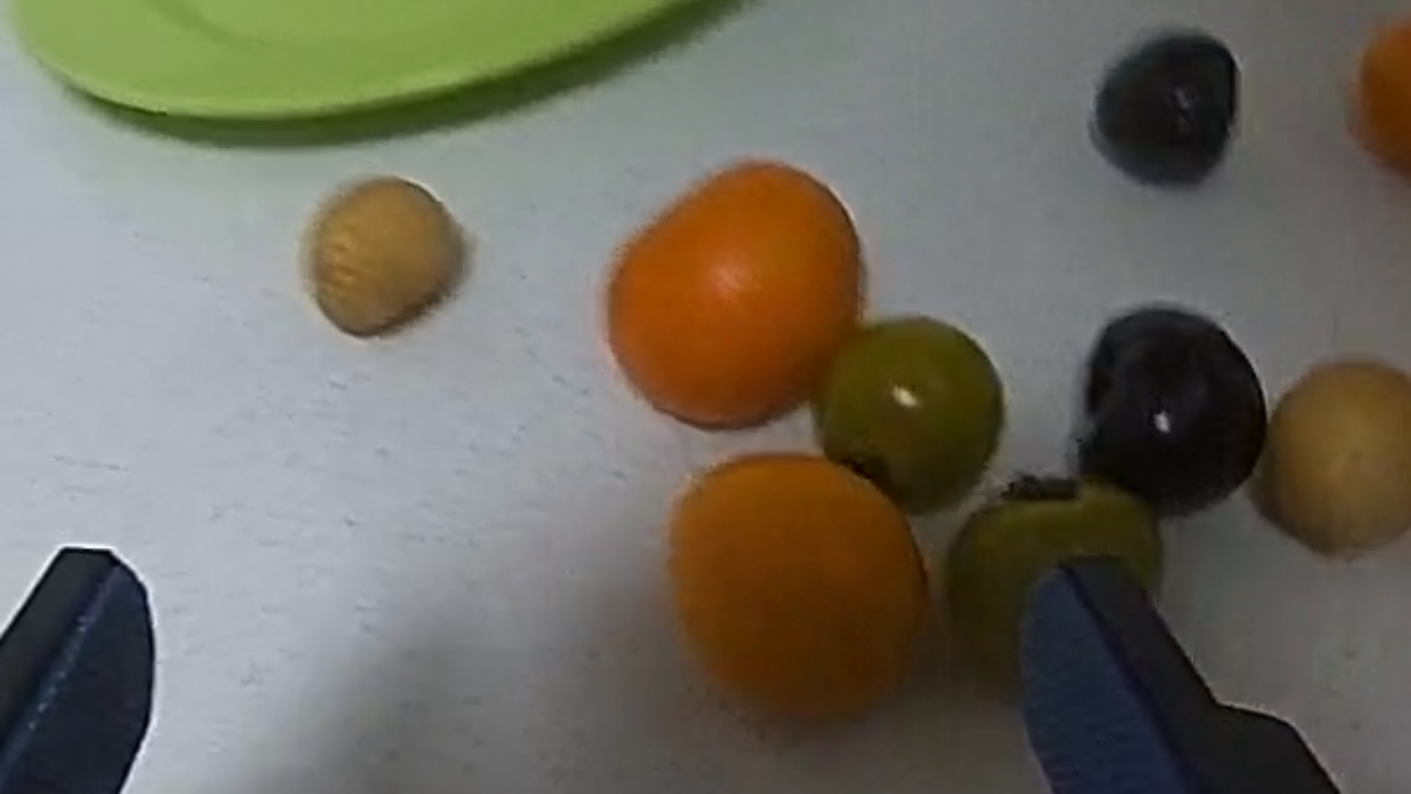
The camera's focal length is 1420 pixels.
Is the orange more than 2 in in width? -> no
